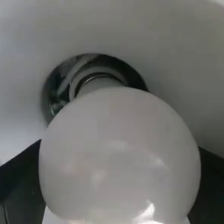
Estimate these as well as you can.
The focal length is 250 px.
How far does the camera sit from the spot at pixel [143, 148]? Measure in mm. No need to be exact. Digits only. -> 70
Quick sanity check: the white frosted bulb seen at [119, 159] more than 50 mm out from the camera? -> Yes
Is the spot at pixel [101, 181] nearer than 40 mm to the camera or not? -> No
Please report the distance between the lens and the spot at pixel [23, 153]. Measure in mm. No need to be exact. Digits only. -> 86
How far apart are the white frosted bulb seen at [119, 159] and the spot at pixel [165, 212] in real space, point to point? Measure in mm. No need to be exact. Digits only. -> 20
How far from the camera would you say the spot at pixel [220, 199] is? Measure in mm. No need to be exact. Digits only. -> 73
How far from the camera would you say the spot at pixel [72, 192] is? Measure in mm. No need to be exact. Digits only. -> 71
distance from the spot at pixel [141, 218] to the spot at pixel [23, 153]? Measure in mm. No need to be exact. Digits only. -> 45
